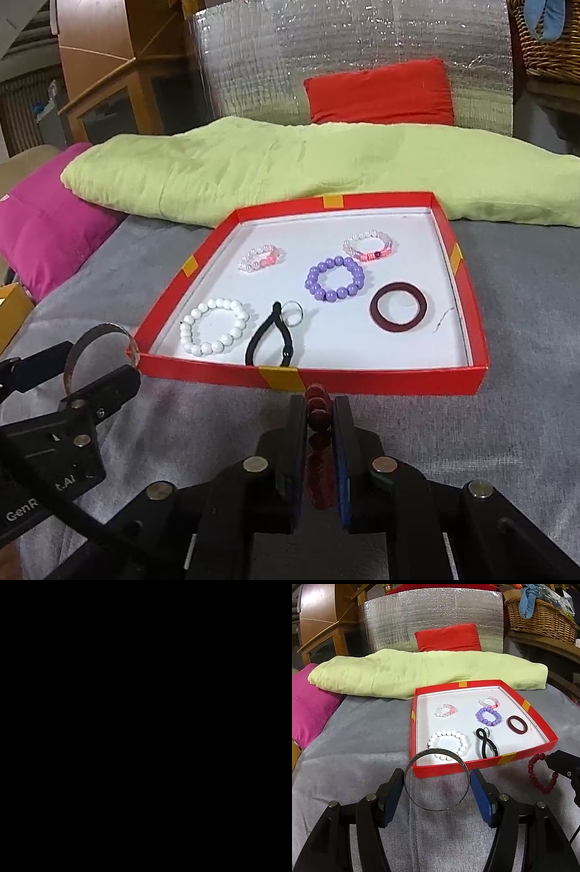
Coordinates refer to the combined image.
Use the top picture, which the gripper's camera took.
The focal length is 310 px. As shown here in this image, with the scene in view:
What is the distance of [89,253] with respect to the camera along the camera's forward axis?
0.515m

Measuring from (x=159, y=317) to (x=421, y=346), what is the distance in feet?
0.748

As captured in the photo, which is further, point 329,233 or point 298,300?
point 329,233

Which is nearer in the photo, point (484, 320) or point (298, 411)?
point (298, 411)

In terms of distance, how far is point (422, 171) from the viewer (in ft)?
1.199

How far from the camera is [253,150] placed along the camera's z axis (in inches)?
18.42

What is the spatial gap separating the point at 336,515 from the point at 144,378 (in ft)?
0.628

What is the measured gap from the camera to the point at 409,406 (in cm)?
17.2

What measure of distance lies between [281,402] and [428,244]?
0.222m

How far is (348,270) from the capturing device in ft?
0.956

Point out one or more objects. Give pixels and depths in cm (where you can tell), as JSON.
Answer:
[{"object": "dark red bead bracelet", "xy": [318, 422]}, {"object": "thin silver bangle", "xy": [99, 353]}, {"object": "red shallow box", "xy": [361, 381], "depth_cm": 17.6}]

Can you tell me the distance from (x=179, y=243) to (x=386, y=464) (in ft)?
1.455

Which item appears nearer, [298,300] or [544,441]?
[544,441]

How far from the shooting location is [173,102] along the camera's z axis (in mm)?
872

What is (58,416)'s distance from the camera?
9.7 cm

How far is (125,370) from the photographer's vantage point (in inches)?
5.80

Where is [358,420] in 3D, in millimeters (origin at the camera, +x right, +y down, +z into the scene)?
(41, 78, 173)

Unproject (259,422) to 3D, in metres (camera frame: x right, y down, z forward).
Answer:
(-0.021, 0.083, 0.186)
